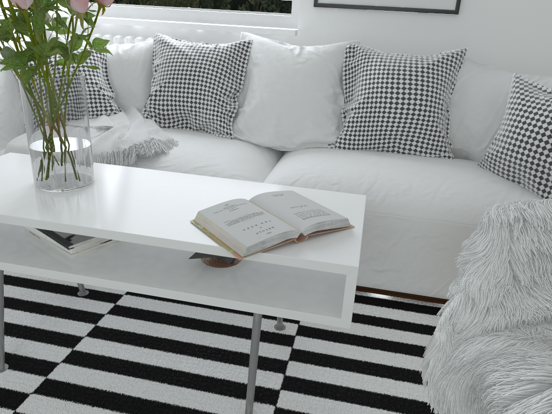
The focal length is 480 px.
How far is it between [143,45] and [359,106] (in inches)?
45.2

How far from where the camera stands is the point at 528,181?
5.79 ft

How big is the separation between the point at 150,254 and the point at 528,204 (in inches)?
36.5

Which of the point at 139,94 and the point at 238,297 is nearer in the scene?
the point at 238,297

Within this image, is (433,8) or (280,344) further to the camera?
(433,8)

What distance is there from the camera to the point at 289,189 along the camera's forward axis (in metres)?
1.44

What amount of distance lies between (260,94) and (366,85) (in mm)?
474

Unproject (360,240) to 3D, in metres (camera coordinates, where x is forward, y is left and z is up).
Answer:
(1.14, -0.20, -0.08)

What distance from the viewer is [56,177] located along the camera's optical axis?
1.30 metres

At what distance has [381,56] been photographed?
6.98 ft

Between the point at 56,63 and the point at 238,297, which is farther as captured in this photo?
the point at 56,63

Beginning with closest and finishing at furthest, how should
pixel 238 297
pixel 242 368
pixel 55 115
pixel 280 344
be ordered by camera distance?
1. pixel 238 297
2. pixel 55 115
3. pixel 242 368
4. pixel 280 344

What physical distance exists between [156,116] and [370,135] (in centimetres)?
102

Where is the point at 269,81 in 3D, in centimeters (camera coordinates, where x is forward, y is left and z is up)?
(217, 3, 57)

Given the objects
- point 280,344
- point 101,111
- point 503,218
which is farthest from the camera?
point 101,111

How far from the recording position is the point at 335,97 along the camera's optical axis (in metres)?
2.17

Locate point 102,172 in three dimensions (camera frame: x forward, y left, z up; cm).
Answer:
(150, 54, 11)

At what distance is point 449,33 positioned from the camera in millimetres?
2406

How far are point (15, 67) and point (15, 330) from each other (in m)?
0.88

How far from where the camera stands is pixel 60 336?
5.06ft

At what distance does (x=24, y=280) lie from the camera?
1835 mm

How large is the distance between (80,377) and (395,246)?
1112 millimetres

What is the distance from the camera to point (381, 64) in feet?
6.87
